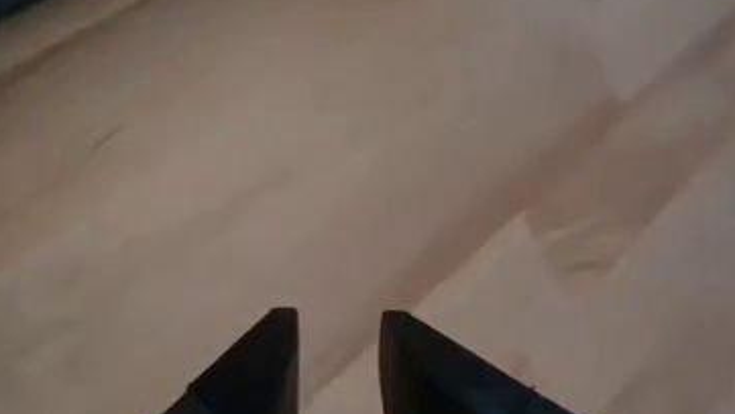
Prompt: How far away does point (25, 311) sit from the point where this was shot?
Response: Around 181 mm

Prompt: Compare the depth of point (82, 100) and point (385, 129). Which is farther?
Response: Point (385, 129)

Prompt: how far away is point (414, 147) from the camera in this shot
Response: Around 265 mm

Prompt: Check which of point (151, 98) and point (442, 80) is farther from the camera.
Response: Point (442, 80)

Prompt: How far away does point (526, 170) sit from the point where this was shot?
Response: Around 297 mm

